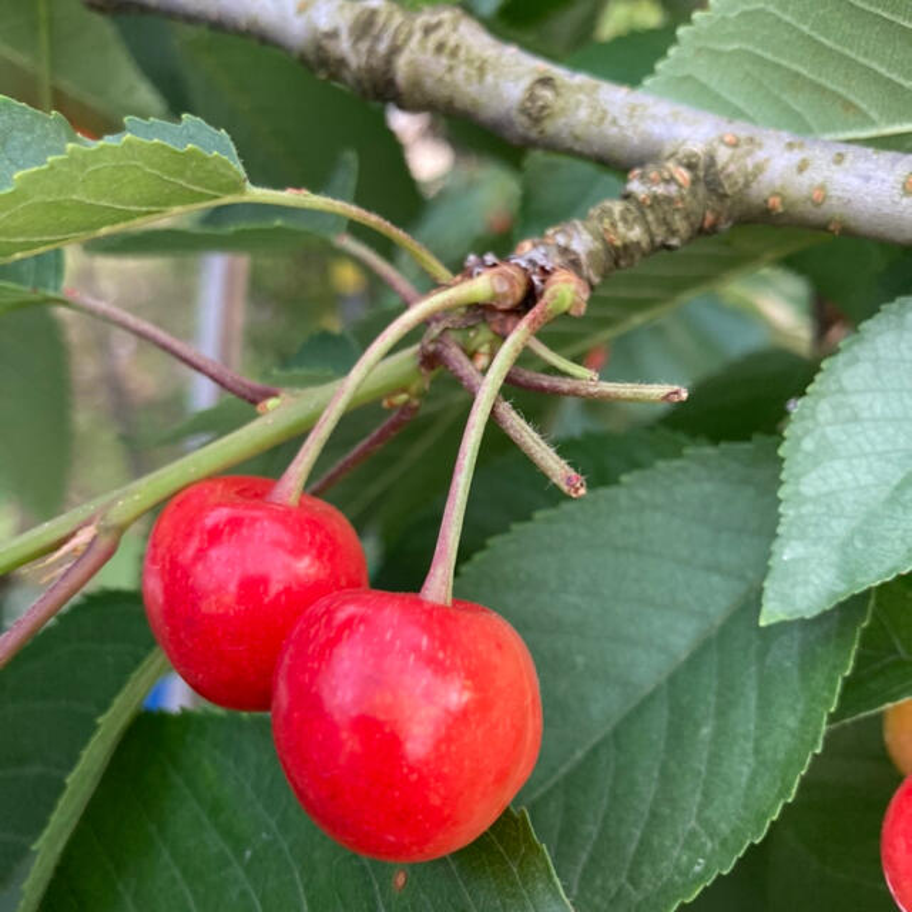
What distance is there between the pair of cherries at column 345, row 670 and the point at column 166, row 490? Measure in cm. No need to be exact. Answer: 3 cm
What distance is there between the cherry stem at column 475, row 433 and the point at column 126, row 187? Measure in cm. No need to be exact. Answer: 4 cm
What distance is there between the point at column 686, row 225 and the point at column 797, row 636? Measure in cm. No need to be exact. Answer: 5 cm
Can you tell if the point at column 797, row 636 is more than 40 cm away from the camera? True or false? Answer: false
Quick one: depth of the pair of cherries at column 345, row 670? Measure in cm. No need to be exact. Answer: 14 cm
